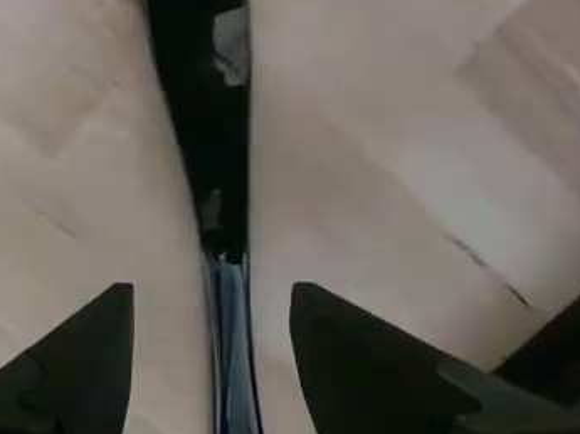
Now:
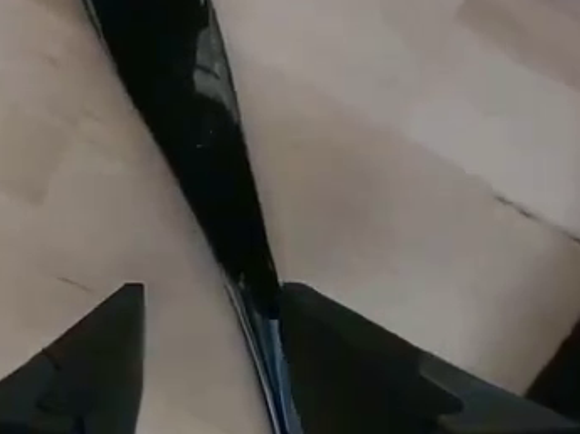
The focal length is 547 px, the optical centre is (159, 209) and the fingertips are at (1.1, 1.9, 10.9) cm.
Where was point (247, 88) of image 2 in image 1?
[262, 90]
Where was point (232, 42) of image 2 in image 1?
[258, 44]
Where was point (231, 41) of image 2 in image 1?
[257, 42]
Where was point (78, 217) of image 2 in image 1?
[85, 175]
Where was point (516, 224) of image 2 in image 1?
[465, 268]
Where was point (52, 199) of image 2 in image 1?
[67, 154]
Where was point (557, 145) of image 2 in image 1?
[517, 206]
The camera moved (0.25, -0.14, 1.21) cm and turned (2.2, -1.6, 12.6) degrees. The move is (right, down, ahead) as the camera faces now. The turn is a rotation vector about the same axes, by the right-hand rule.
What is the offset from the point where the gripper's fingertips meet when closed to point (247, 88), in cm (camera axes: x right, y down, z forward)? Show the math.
Same point in image 1: (262, 90)
Lens distortion: small
Without the rotation = (262, 90) rotated by (-2.2, 1.6, -12.6) degrees = (251, 90)
Disparity in x = 251 - 247 = 4 px, too small to triangulate
Depth ~ 10.3 cm
Right of the camera = (x - centre x) * depth / focal length = (247 - 159) * 10.3 / 547 = 1.7 cm
Down from the camera = (y - centre y) * depth / focal length = (88 - 209) * 10.3 / 547 = -2.3 cm
Offset = (right, down, depth) - fingertips = (1.7, -2.3, 10.3) - (1.1, 1.9, 10.9) = (0.6, -4.2, -0.6) cm
If I closed now, would that point be between the fingertips? no
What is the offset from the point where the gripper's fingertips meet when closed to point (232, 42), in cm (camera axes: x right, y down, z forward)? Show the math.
Same point in image 1: (258, 44)
Lens distortion: small, but the parallax is too slight for a reliable depth
Depth ~ 10.1 cm
Right of the camera = (x - centre x) * depth / focal length = (232 - 159) * 10.1 / 547 = 1.3 cm
Down from the camera = (y - centre y) * depth / focal length = (42 - 209) * 10.1 / 547 = -3.1 cm
Offset = (right, down, depth) - fingertips = (1.3, -3.1, 10.1) - (1.1, 1.9, 10.9) = (0.2, -5.0, -0.8) cm
If I closed now, would that point be between the fingertips? no
